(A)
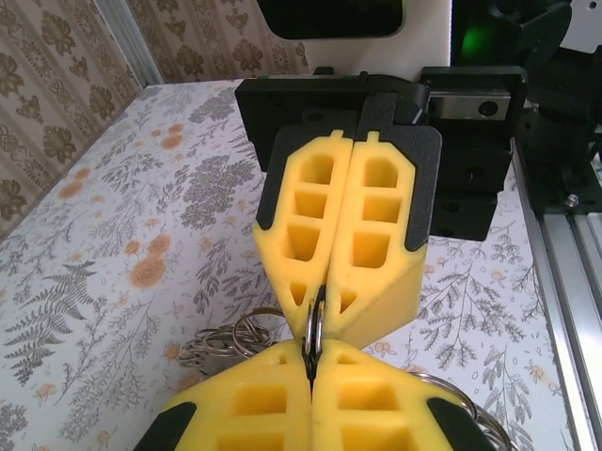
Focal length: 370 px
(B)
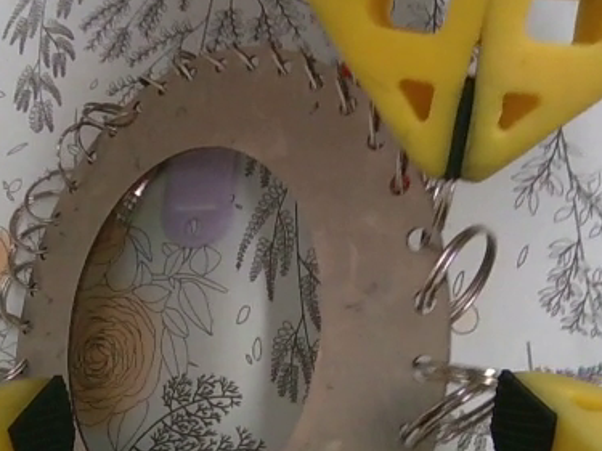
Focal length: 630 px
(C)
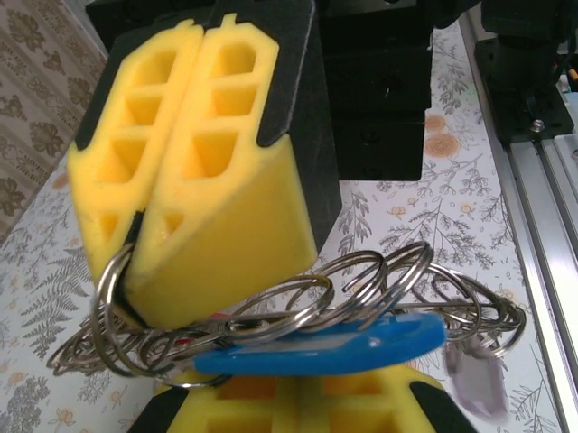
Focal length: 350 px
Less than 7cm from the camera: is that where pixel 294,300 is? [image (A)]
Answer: no
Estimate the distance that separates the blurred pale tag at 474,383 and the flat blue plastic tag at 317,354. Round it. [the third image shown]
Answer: approximately 28cm
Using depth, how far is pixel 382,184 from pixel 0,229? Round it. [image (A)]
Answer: approximately 67cm
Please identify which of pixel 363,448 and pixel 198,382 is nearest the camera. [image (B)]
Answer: pixel 363,448
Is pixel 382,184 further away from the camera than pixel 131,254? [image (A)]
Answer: no
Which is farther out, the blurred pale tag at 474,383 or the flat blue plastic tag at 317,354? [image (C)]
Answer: the blurred pale tag
